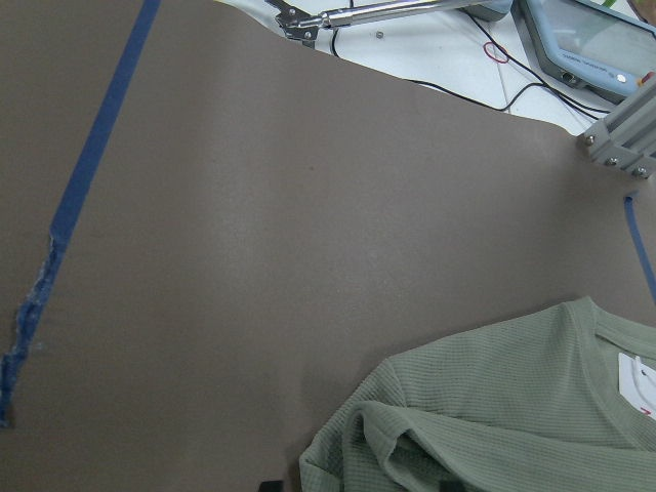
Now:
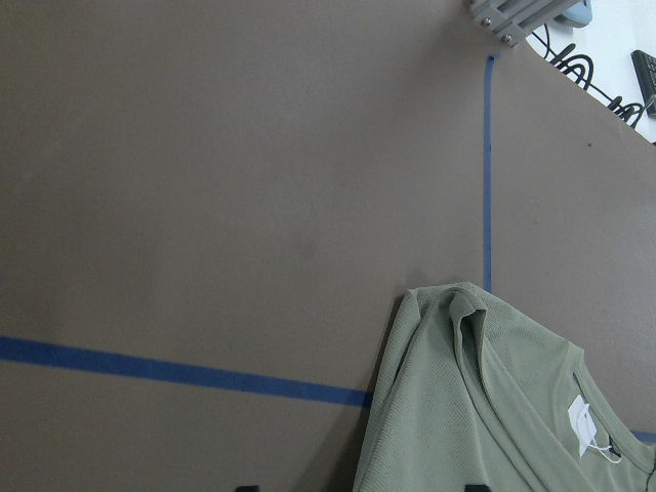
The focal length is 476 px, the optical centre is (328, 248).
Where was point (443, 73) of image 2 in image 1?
[582, 234]
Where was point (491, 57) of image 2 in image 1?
[628, 198]
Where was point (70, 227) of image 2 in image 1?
out of view
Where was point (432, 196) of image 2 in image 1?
[622, 403]
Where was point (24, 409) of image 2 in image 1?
out of view
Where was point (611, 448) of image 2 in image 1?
out of view
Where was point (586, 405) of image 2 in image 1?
out of view
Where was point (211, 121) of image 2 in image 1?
[342, 389]
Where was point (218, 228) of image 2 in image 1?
out of view
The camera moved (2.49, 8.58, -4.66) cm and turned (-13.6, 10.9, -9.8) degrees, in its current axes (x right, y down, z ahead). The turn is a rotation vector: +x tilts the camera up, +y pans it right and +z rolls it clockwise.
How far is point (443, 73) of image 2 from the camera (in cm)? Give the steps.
Same point in image 1: (582, 234)
Lens distortion: small
Corrected for the turn = (582, 234) rotated by (13.6, -10.9, 9.8) degrees = (488, 158)
Shift in y = 158 - 73 = 85 px
Pixels from centre = 158 - 248 = -90 px
Depth = (focal length × move down - pixels from centre × move ahead) / shift = (476 × 8.58 - (-90) × (-4.66)) / 85 = (4084.08 - 419.4) / 85 = 3664.68 / 85 = 43.1 cm
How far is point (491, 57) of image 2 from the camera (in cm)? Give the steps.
Same point in image 1: (628, 198)
Lens distortion: small
Corrected for the turn = (628, 198) rotated by (13.6, -10.9, 9.8) degrees = (536, 132)
Shift in y = 132 - 57 = 75 px
Pixels from centre = 132 - 248 = -116 px
Depth = (focal length × move down - pixels from centre × move ahead) / shift = (476 × 8.58 - (-116) × (-4.66)) / 75 = (4084.08 - 540.56) / 75 = 3543.52 / 75 = 47.2 cm
